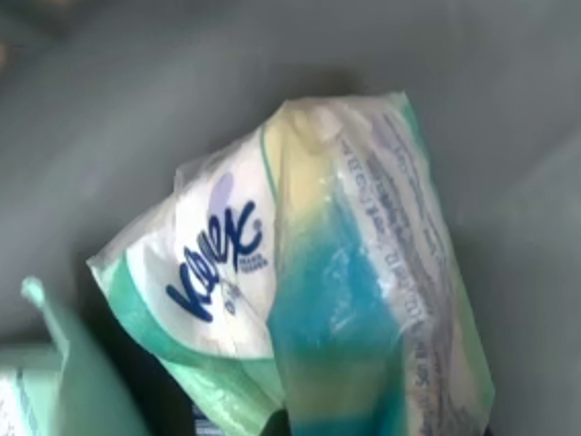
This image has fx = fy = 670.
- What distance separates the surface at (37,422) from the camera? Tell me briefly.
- About 10.2 cm.
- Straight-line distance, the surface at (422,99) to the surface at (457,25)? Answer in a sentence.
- My estimate is 1.3 cm.
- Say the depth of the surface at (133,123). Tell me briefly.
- Approximately 11.8 cm.
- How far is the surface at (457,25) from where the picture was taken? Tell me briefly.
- Somewhere near 10.8 cm.
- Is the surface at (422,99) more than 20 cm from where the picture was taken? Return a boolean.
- False
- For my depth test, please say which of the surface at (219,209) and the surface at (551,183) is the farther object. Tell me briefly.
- The surface at (551,183), by depth.
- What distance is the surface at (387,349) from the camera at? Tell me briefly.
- 6.9 cm or so.
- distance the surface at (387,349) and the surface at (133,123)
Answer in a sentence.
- I'd say 6.8 cm.
